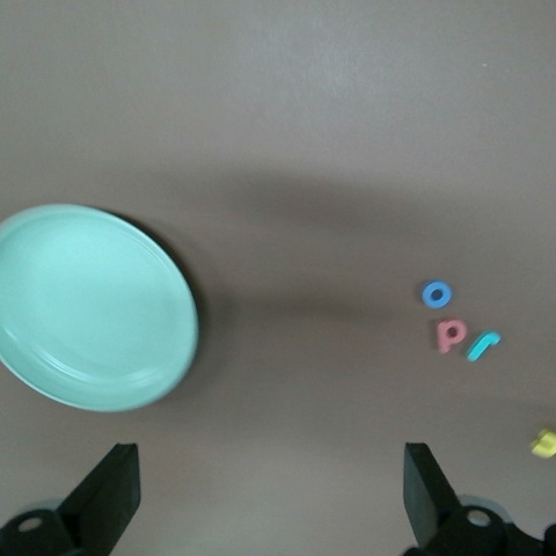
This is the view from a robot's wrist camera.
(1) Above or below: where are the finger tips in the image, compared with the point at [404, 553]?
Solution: Above.
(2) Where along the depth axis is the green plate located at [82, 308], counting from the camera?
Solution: Approximately 41.7 cm.
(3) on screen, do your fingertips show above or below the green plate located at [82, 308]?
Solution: Below.
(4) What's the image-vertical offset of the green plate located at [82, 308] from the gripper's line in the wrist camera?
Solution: 1.6 cm up.
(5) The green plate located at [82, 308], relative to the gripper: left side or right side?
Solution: Left.
